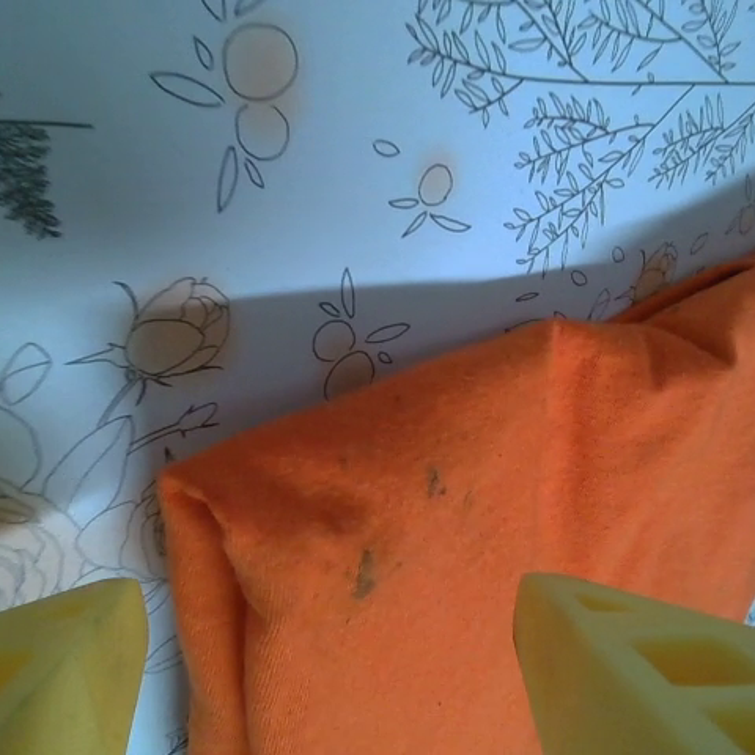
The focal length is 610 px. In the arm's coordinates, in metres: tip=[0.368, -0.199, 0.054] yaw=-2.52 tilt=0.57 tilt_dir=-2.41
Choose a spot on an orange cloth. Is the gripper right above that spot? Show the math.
Orange cloth: at (354, 541)
Going straight down, the gripper lands at: (314, 583)
Error right in the image ≈ 0.008 m
Error up in the image ≈ 0.004 m
Image right, in the arm's axes = (cos(yaw), sin(yaw)) = (cos(-2.52), sin(-2.52)) = (-0.813, -0.582)
Image up, in the arm's axes = (-sin(yaw), cos(yaw)) = (0.582, -0.813)
Move = error right × image right + error up × image up = 0.008 × (-0.813, -0.582) + 0.004 × (0.582, -0.813) = (-0.004, -0.008) m
New position = tip + move = (0.368, -0.199) + (-0.004, -0.008) = (0.364, -0.207) m
Length of the move = √((-0.004)² + (-0.008)²) = 0.009 m
Lined up (within 0.02 m)? 0.009 < 0.02, so yes
